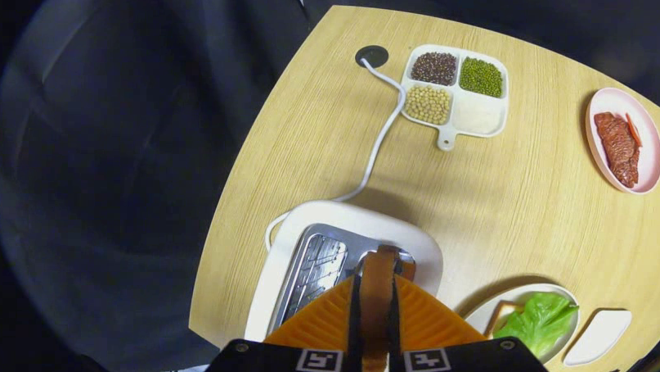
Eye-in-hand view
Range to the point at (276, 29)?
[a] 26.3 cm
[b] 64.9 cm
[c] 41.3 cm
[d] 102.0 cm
b

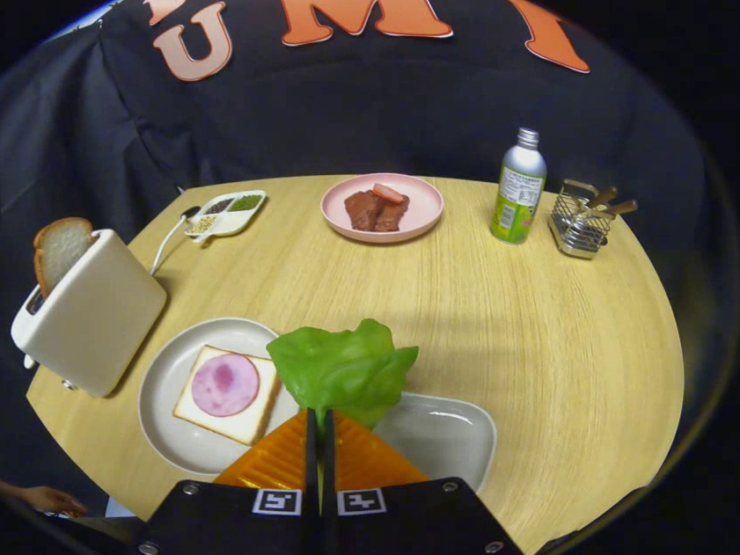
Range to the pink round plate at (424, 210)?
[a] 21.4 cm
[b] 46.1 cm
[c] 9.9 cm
b

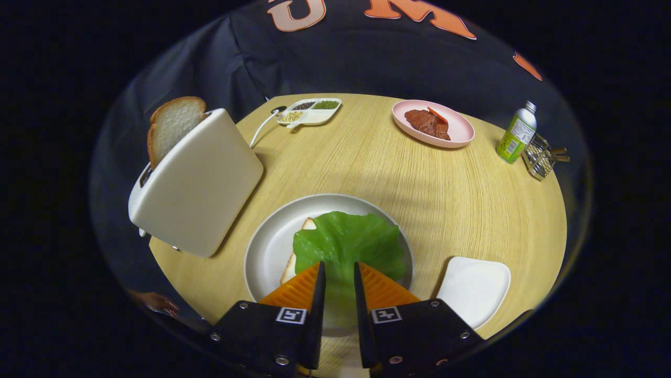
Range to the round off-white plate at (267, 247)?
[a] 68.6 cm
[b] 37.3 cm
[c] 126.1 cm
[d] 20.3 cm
d

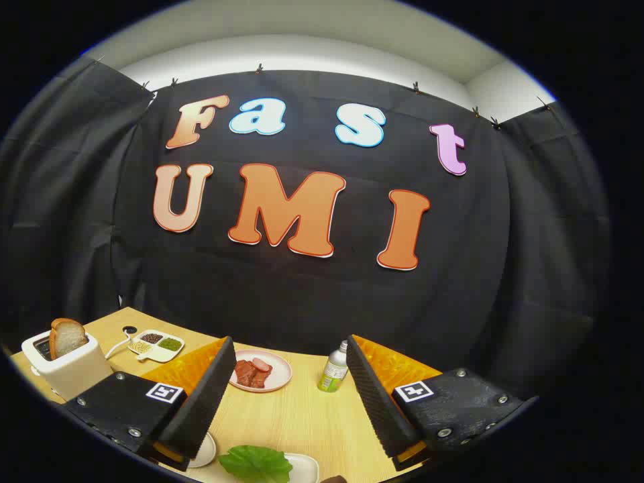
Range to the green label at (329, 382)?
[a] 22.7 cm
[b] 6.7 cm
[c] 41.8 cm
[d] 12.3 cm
c

